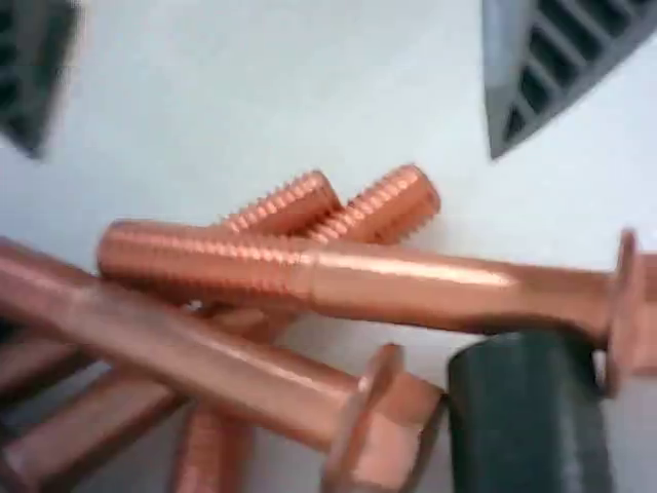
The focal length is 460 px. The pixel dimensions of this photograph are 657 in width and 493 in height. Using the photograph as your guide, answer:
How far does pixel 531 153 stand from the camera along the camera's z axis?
16.0cm

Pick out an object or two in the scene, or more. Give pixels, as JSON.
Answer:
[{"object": "black sleeve", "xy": [525, 411]}]

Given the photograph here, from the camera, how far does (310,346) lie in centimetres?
17.9

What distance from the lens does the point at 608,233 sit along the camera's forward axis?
0.575ft
